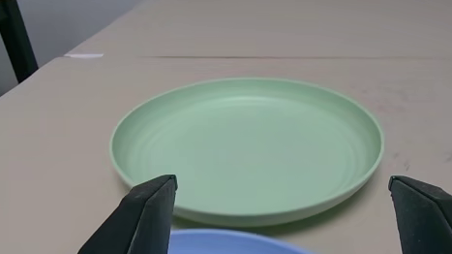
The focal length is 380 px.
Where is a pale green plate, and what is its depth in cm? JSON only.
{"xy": [261, 150], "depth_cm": 28.7}
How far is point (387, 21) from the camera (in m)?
0.638
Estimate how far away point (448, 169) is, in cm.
27.1
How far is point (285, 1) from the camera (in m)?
0.804
